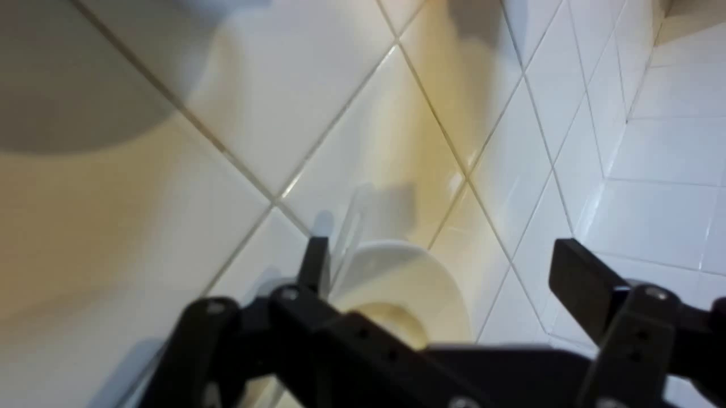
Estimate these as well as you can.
Question: Say whether pixel (494, 306) is located less than 27 cm from the camera that shot this.
Answer: No.

Question: Say whether the plate @ (448, 295) is located less than 40 cm from the camera that shot this.
Answer: Yes.

Question: Say whether pixel (439, 256) is located less than 54 cm from the camera that shot this.
Answer: Yes.

Question: Say whether pixel (413, 293) is located less than 20 cm from the camera that shot this.
Answer: No.

Question: Say whether pixel (271, 93) is located less than 10 cm from the camera that shot this.
Answer: No.

Question: Say whether pixel (223, 309) is located less than 20 cm from the camera that shot this.
Answer: Yes.

Question: Tell me how far into the scene pixel (359, 103) sits, measured from the camera.
Answer: Roughly 21.1 cm.

